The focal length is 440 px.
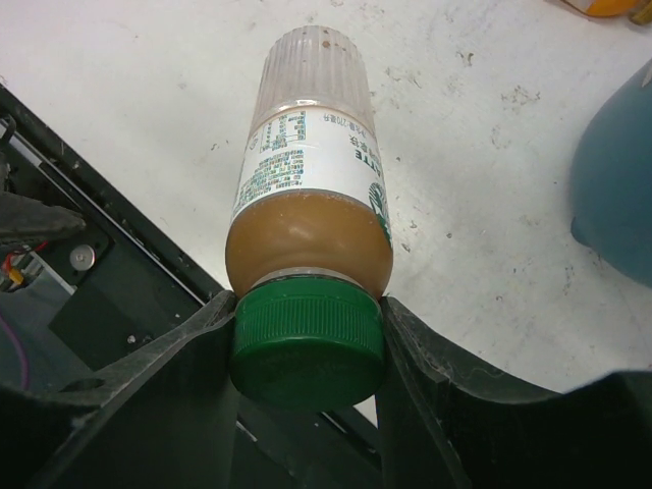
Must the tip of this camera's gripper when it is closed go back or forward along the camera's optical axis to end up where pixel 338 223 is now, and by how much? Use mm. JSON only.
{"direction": "back", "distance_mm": 31}

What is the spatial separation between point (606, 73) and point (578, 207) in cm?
15.2

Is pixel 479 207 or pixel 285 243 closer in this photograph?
pixel 285 243

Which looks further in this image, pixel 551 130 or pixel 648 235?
pixel 551 130

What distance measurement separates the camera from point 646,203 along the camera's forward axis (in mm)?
296

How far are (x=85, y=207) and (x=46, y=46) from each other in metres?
0.207

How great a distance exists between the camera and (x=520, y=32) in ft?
1.504

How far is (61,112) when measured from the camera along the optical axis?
51.0 centimetres

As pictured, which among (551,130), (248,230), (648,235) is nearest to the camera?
(248,230)

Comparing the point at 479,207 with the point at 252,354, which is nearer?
the point at 252,354

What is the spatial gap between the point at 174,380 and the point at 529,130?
0.463 m

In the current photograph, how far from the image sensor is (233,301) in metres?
0.128

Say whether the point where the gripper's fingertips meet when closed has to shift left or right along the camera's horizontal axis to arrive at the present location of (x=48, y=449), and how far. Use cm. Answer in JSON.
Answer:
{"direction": "left", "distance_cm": 2.1}

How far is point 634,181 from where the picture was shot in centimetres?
30.4

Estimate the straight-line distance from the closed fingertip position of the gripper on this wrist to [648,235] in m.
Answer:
0.282

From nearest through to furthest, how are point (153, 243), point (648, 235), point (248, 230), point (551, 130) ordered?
point (248, 230)
point (648, 235)
point (551, 130)
point (153, 243)

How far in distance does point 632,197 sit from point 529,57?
21.5cm

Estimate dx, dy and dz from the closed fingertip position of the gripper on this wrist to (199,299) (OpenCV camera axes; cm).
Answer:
(-13.1, 4.1, 32.7)

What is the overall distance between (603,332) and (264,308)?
431mm

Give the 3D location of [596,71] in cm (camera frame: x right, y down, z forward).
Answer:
(27.2, -17.4, 44.7)

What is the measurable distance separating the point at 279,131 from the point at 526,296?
1.220ft

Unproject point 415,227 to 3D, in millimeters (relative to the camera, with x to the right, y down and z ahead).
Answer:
(91, -17, 454)

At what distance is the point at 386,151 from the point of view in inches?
18.27

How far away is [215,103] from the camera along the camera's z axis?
490 mm

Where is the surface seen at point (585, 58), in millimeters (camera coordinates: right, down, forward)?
(262, -188, 449)

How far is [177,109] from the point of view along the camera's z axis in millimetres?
494

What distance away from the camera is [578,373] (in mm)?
426
